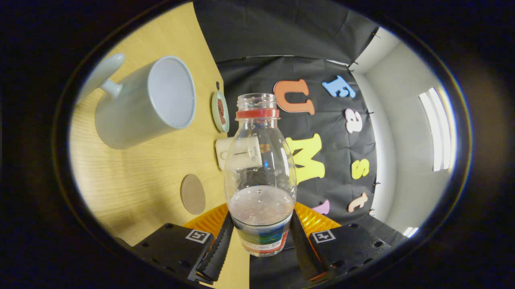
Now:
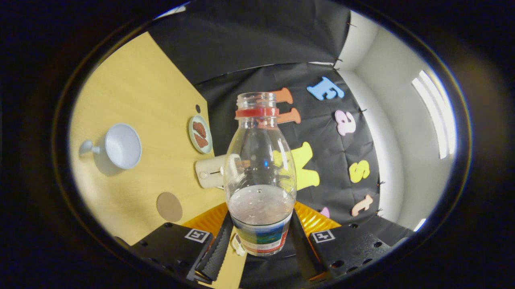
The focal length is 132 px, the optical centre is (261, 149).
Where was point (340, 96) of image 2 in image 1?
[351, 96]
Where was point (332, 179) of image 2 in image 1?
[335, 173]
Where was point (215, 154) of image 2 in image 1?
[228, 136]
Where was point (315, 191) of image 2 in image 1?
[319, 182]
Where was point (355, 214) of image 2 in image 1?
[350, 210]
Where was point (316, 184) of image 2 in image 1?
[321, 175]
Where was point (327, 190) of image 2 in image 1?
[330, 183]
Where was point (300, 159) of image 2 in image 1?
[310, 149]
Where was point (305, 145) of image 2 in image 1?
[315, 136]
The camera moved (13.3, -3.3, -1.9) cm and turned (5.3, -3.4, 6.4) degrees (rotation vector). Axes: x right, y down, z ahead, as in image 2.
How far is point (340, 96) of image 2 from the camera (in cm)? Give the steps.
Match in image 1: (351, 96)
Lens distortion: too large to triangulate
Estimated depth ≈ 105.6 cm
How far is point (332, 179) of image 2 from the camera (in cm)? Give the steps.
Match in image 1: (335, 173)
Lens distortion: too large to triangulate
Estimated depth ≈ 87.9 cm
